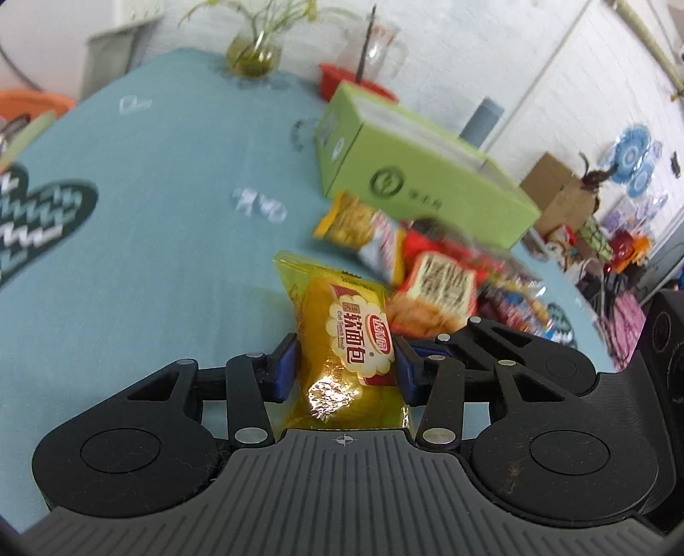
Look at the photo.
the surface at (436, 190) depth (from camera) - 0.32 m
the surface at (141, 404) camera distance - 0.06 m
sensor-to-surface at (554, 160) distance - 0.85 m
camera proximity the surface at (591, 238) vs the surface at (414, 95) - The surface at (414, 95)
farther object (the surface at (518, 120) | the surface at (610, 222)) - The surface at (610, 222)
